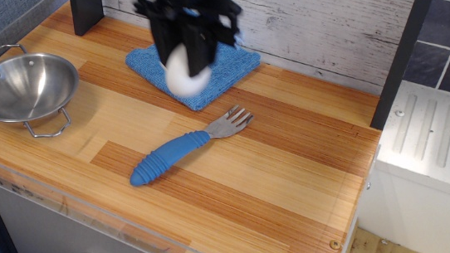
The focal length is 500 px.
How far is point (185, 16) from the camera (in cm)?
39.0
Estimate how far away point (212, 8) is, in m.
0.360
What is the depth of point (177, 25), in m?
0.395
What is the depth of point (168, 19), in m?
0.398
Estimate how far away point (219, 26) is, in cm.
37.6
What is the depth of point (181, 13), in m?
0.394
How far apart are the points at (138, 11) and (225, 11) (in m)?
0.091
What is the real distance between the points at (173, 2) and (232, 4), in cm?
4.4
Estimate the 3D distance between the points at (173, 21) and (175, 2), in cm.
2.6
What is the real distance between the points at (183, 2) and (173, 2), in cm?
0.9
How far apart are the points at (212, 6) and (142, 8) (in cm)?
7.3
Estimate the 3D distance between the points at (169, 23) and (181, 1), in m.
0.035
